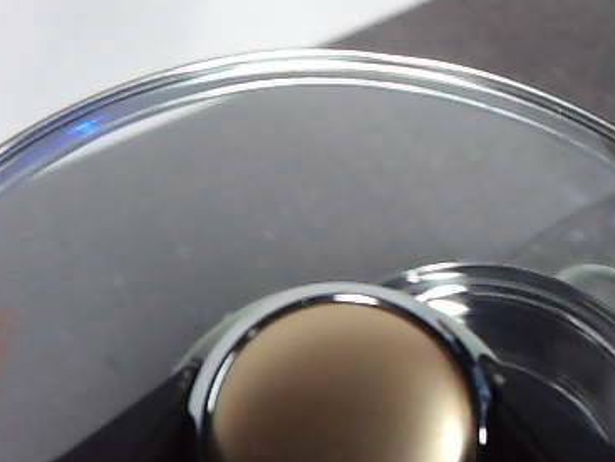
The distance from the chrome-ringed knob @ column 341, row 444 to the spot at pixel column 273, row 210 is 9.0cm.
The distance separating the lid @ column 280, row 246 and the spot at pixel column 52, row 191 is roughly 5.8cm.
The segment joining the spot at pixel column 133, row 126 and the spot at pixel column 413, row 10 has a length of 78.0cm.
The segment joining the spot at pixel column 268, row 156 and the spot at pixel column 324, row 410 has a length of 9.8cm.
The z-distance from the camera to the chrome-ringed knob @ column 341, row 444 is 10.4cm.
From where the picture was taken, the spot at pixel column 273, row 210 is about 18.6cm away.
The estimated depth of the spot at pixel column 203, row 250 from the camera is 18.2cm.
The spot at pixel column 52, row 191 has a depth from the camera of 19.0cm.
